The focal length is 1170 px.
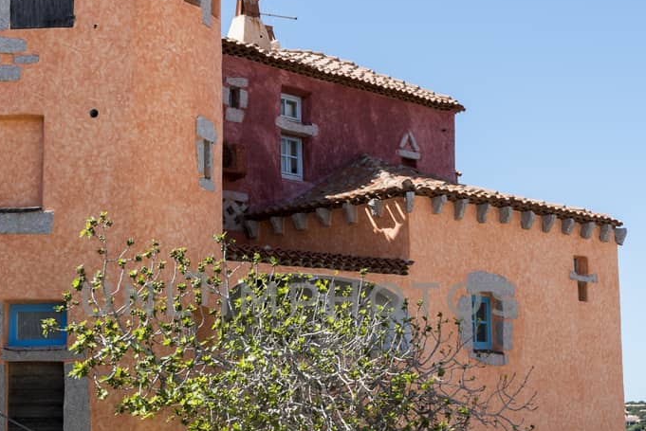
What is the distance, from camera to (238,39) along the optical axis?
24.1m

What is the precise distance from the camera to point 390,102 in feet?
78.4

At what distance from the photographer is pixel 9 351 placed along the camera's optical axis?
16205mm

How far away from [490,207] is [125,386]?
7214 mm

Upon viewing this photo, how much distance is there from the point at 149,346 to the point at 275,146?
6.59m

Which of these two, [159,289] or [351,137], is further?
[351,137]

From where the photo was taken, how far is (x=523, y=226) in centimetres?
2044

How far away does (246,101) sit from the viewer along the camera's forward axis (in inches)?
829

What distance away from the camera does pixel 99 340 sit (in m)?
15.5

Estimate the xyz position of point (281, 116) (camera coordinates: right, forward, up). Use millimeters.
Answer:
(-774, 21770, 1808)

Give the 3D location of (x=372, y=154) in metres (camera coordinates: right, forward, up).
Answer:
(0.97, 23.35, 1.19)

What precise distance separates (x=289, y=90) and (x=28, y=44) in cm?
627

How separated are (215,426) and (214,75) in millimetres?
6280

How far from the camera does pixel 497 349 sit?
64.4 ft

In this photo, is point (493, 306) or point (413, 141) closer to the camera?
point (493, 306)

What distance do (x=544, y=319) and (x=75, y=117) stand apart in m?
8.97

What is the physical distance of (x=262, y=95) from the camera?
70.2 ft

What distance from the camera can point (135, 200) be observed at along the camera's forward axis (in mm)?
16606

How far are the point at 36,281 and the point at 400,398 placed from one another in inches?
213

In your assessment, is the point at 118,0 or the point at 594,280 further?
the point at 594,280

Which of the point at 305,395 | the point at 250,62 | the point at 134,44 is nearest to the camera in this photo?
the point at 305,395

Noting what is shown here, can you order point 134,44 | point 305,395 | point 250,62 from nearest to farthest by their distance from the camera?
point 305,395 < point 134,44 < point 250,62

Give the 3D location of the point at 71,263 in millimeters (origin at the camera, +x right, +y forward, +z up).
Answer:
(-3539, 16417, -681)
